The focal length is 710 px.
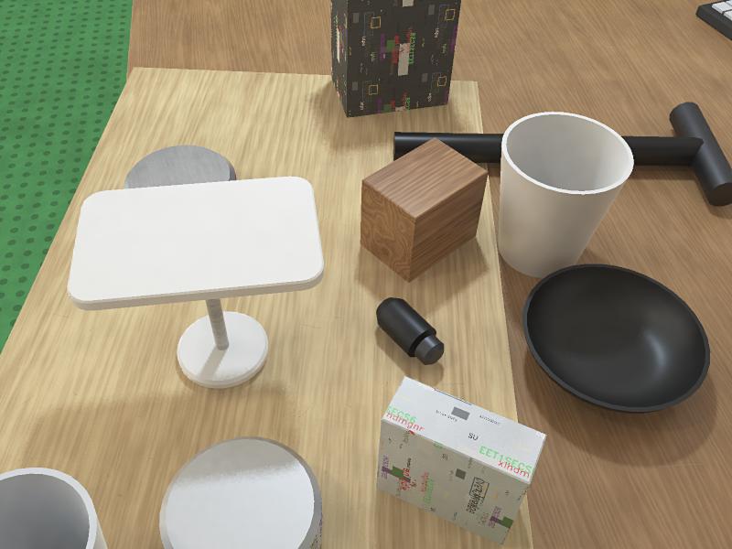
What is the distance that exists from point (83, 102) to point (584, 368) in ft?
7.007

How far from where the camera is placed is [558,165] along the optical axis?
535mm

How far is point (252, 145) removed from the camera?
626 millimetres

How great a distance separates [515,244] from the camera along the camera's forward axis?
0.517 m

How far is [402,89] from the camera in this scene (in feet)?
2.123

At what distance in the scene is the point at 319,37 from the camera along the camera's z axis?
2.479 feet

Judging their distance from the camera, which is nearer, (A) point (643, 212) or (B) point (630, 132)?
(A) point (643, 212)

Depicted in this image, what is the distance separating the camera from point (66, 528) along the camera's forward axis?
1.151 ft

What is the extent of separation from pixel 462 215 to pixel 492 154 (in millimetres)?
107

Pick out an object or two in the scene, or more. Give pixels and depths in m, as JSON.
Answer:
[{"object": "box", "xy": [456, 459], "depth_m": 0.351}, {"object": "cup", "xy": [548, 213], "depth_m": 0.473}, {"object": "plug", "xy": [409, 330], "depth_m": 0.464}, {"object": "block", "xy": [421, 208], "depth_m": 0.480}]

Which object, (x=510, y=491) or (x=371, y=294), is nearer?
(x=510, y=491)

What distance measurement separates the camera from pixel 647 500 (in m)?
0.418

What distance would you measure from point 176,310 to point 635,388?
0.318m

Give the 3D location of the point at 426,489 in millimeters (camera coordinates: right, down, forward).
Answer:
(33, 118, 388)

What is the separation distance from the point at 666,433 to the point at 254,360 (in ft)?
0.879

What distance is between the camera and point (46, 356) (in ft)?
1.549

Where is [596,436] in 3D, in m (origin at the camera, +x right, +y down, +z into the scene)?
(0.145, 0.102, 0.445)

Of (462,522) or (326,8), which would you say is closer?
(462,522)
